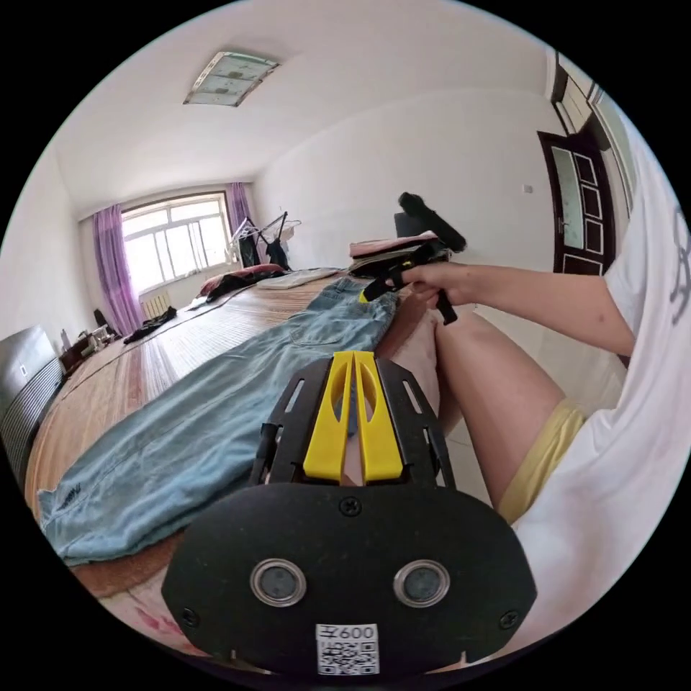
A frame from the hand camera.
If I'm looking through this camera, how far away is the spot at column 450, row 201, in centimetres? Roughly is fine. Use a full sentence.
The distance from the camera to the spot at column 450, row 201 is 194 cm.
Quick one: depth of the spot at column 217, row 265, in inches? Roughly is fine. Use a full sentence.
From the viewpoint of this photo, the spot at column 217, row 265 is 158 in away.
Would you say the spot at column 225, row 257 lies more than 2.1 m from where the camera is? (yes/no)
Yes.
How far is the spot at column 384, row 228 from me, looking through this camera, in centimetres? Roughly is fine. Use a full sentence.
The estimated depth of the spot at column 384, row 228 from the camera is 264 cm.
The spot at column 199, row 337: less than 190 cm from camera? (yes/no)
Yes.
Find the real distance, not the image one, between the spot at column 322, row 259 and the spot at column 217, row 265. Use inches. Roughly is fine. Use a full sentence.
The 3D distance between the spot at column 322, row 259 and the spot at column 217, row 265 comes to 104 in.
